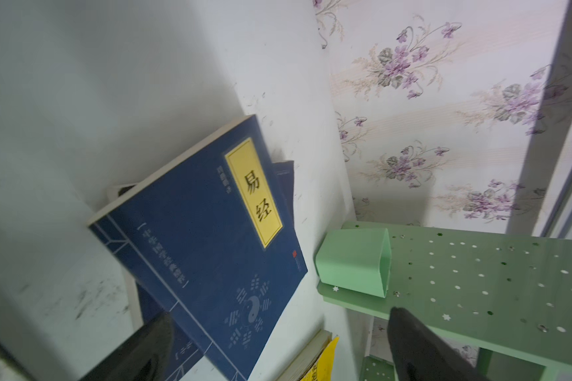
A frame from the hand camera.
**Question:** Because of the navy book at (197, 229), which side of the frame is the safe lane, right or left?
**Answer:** right

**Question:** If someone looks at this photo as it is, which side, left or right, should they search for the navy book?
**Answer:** left

